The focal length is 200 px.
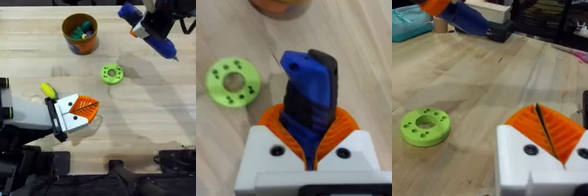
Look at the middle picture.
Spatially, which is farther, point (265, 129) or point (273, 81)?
point (273, 81)

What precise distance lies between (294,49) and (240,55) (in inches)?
4.05

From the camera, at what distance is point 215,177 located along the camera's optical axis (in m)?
0.37

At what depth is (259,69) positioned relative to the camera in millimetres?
376

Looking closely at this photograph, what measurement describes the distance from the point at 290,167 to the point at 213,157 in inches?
11.50

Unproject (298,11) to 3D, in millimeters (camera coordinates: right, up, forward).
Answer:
(9, 170, 389)

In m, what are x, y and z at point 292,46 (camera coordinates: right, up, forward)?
(-0.004, 0.101, 0.391)

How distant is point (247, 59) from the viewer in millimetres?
368

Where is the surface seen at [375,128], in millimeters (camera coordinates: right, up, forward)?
(193, -73, 465)

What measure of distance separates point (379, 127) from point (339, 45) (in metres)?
0.22

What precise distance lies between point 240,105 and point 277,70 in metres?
0.10

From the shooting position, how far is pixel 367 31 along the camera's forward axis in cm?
43.8

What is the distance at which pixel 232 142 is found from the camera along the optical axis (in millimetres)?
372

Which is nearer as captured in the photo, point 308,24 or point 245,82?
point 245,82

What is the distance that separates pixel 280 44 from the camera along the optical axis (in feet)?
1.26

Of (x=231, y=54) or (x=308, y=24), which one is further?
(x=308, y=24)

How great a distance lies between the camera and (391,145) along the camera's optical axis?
0.48 m

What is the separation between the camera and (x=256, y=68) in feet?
1.23

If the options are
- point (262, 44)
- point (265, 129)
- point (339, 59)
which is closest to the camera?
point (265, 129)

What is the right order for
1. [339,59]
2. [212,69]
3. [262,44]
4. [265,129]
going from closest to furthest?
1. [265,129]
2. [212,69]
3. [262,44]
4. [339,59]

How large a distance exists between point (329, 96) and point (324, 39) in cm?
28.7

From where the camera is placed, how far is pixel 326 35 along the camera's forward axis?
16.14 inches

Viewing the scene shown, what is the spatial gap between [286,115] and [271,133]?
2.7 cm
